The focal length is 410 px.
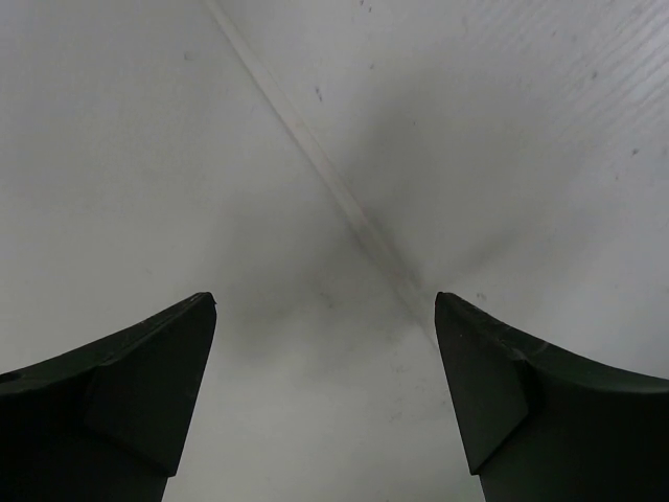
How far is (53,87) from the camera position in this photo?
15.0 centimetres

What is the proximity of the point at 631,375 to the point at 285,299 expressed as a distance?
13.4cm

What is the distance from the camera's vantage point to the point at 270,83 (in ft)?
0.444

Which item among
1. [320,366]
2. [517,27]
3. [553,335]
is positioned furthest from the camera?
[320,366]

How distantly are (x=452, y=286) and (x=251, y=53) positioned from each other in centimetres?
11.1

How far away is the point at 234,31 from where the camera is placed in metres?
0.129

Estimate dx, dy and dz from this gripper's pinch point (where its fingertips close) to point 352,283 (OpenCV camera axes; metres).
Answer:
(0.012, -0.005, 0.022)

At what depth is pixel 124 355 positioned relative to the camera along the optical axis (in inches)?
3.52

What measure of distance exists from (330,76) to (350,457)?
0.666 feet

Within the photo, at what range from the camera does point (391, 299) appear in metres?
0.172

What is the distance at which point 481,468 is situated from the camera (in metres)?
0.103

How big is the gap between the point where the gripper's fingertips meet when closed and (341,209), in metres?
0.035

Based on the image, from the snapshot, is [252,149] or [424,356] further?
[424,356]

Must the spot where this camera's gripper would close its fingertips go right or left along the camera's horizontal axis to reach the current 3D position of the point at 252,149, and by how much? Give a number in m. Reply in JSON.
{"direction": "left", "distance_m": 0.025}

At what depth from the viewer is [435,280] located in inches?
6.44

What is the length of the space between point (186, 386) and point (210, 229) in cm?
6.9

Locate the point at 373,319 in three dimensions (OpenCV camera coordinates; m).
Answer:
(0.016, 0.027, 0.180)

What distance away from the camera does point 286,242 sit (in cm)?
16.7

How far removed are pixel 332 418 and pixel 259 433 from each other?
0.050 m

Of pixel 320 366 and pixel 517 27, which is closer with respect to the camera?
pixel 517 27

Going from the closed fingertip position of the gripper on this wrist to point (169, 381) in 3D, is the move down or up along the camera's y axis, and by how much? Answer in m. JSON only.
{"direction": "down", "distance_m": 0.018}

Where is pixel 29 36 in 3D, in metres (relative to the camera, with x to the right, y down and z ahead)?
(-0.108, -0.077, 0.142)

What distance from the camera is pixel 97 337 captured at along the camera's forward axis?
22.0 centimetres

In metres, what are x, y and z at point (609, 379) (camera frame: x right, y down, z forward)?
(0.046, 0.021, 0.069)

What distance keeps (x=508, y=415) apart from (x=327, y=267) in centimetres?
9.7

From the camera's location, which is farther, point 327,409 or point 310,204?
point 327,409

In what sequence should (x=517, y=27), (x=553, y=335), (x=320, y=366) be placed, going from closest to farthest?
(x=517, y=27) → (x=553, y=335) → (x=320, y=366)
